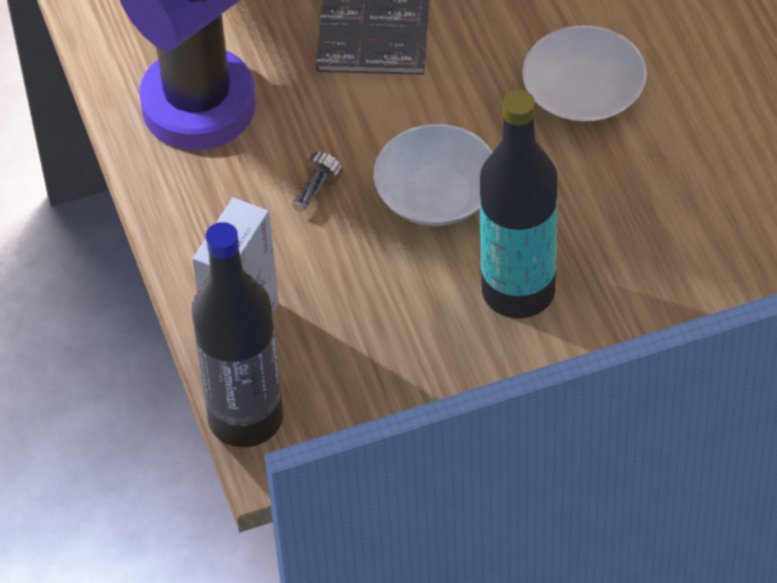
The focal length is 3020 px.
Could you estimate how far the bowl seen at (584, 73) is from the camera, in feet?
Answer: Maybe 10.7 feet.
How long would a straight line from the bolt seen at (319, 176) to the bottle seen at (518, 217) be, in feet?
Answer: 1.0 feet
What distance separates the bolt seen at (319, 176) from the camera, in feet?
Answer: About 10.4 feet from the camera.
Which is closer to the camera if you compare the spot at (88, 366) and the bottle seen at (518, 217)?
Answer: The closer one is the bottle seen at (518, 217).
